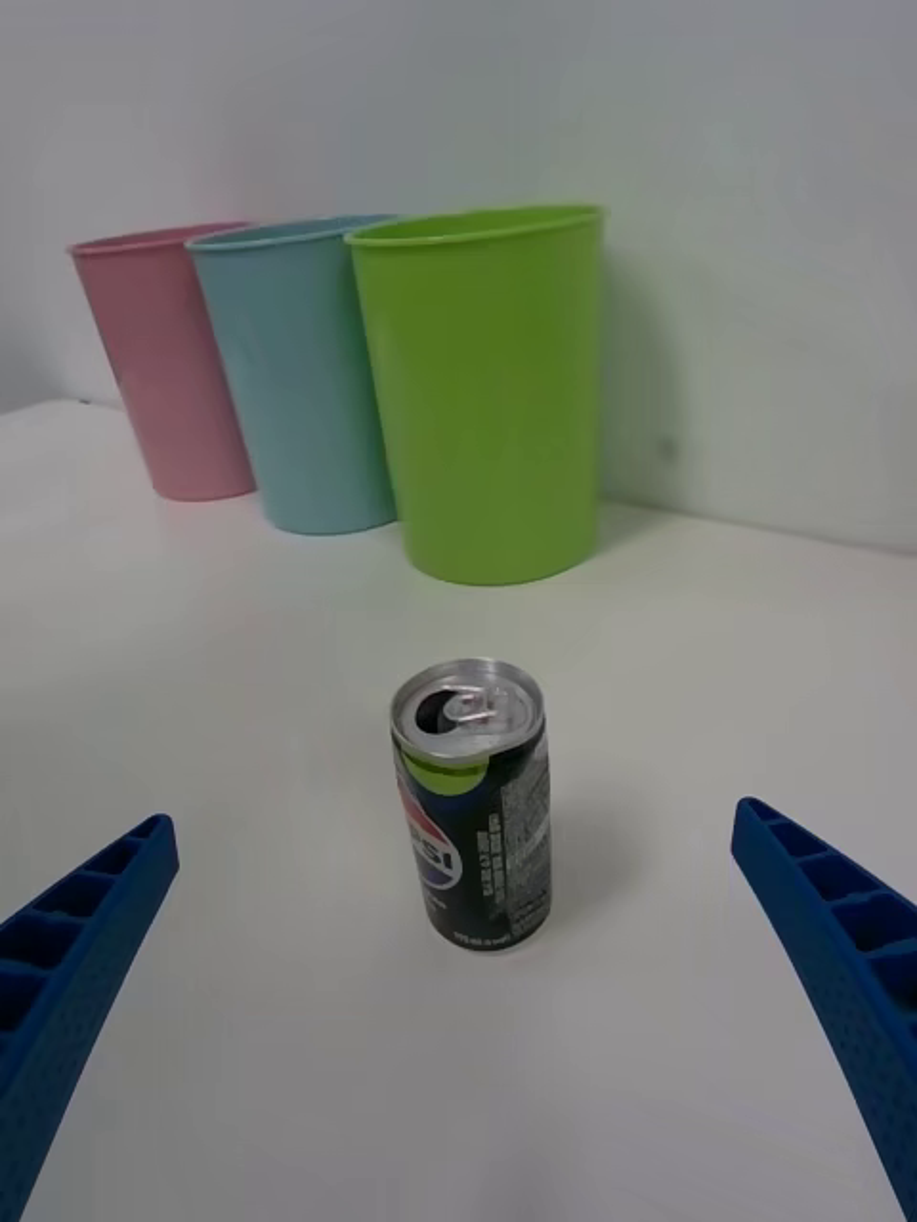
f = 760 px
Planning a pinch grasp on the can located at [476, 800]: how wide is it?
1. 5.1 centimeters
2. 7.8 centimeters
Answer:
1.
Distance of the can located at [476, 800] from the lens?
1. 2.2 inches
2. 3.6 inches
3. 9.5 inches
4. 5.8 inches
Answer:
3.
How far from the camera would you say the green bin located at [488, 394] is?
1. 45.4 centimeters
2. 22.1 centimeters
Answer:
1.
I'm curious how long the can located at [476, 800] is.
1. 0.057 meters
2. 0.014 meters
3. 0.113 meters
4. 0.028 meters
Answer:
3.
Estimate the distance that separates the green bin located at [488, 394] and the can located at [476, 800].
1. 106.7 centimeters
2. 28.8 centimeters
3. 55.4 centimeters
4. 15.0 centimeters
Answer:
2.
